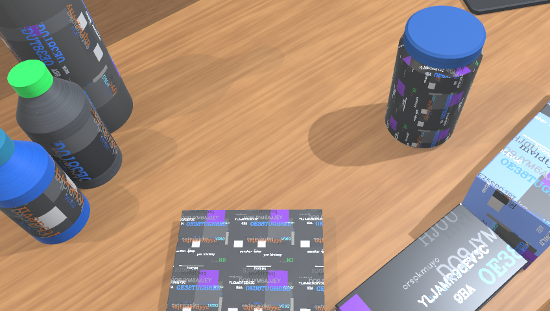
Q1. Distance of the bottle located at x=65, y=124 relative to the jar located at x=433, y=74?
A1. 30.4 centimetres

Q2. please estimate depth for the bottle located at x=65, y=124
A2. 38.7 centimetres

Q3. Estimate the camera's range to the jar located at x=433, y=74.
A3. 37.0 centimetres

